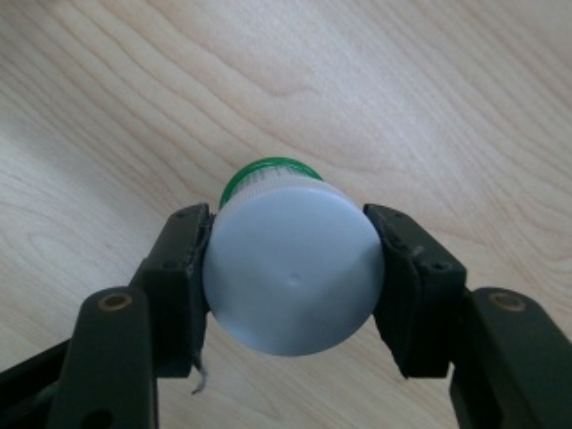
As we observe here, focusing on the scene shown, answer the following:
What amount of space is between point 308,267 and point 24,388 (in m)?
0.054

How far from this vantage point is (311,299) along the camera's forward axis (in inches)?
3.23

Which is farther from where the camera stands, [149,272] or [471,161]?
[471,161]

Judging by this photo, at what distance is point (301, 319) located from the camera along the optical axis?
8.3 centimetres

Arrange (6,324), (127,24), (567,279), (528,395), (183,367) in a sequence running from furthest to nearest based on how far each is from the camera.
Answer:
(567,279)
(6,324)
(127,24)
(183,367)
(528,395)

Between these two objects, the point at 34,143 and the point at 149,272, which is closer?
the point at 149,272

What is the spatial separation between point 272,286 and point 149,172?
106 millimetres

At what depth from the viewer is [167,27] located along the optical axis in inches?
5.95

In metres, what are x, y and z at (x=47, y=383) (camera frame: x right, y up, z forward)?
(-0.039, -0.028, 0.060)

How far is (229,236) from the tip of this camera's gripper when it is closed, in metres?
0.035

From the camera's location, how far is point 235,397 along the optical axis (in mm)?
195

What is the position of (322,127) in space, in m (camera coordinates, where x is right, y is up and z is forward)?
(0.015, 0.037, 0.168)

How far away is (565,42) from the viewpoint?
17.1 cm

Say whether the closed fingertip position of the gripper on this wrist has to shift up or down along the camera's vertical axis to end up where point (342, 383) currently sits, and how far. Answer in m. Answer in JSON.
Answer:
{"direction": "down", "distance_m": 0.079}

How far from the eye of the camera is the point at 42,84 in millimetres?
151

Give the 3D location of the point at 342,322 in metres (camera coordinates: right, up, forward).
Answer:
(0.012, -0.023, 0.083)

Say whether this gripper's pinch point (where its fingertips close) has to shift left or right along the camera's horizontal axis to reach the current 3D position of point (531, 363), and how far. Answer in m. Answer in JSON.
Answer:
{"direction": "right", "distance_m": 0.034}

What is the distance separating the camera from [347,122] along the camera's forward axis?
169mm

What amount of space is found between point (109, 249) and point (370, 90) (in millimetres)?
134

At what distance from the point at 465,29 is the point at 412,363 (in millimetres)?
145

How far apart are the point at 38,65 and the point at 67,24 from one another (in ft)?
0.067

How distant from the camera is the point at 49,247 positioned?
167mm

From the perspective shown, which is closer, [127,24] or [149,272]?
[149,272]

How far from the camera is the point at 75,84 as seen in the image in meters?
0.152

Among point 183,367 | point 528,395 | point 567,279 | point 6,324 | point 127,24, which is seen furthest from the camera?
point 567,279

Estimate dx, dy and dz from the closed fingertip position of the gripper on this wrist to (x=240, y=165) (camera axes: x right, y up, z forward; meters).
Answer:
(-0.020, 0.028, 0.055)

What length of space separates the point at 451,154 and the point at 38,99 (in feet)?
0.583
